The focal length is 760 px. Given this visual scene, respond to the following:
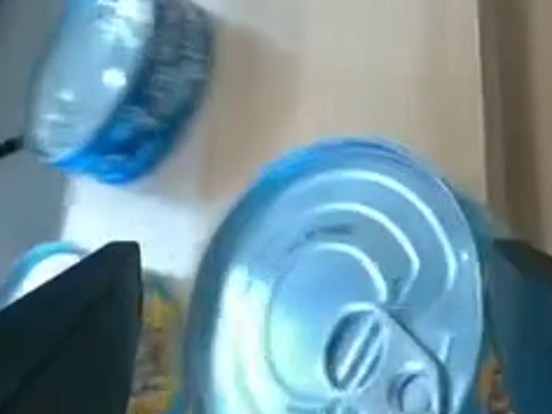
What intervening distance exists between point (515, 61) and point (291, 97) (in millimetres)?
75

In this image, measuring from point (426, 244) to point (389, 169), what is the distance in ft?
0.065

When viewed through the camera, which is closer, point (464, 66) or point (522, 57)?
point (464, 66)

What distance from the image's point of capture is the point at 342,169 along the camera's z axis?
0.590 feet

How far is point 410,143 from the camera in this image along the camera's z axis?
0.213 meters

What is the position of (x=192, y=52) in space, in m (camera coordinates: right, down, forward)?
(-0.031, -0.058, 0.279)

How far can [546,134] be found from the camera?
235 mm

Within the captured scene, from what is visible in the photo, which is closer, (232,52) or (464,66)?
(464,66)

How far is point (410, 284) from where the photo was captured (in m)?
0.161

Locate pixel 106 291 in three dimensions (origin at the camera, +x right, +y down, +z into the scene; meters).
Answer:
(-0.020, 0.010, 0.088)

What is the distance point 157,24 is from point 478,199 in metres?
0.138

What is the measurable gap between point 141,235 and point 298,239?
0.115m

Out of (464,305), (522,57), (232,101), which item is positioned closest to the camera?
(464,305)

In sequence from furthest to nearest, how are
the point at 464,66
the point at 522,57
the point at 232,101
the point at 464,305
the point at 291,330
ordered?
the point at 232,101 > the point at 522,57 > the point at 464,66 > the point at 291,330 > the point at 464,305

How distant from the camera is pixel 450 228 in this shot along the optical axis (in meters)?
0.158

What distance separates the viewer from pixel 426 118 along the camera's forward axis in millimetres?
211

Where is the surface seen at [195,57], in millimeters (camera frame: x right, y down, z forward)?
(-30, -56, 279)

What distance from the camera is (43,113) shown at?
302 millimetres

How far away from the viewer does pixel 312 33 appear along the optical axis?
256 millimetres

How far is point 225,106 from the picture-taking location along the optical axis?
27.6 cm

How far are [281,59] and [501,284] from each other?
17.4 centimetres

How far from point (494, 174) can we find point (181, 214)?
119mm

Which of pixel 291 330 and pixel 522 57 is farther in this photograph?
pixel 522 57
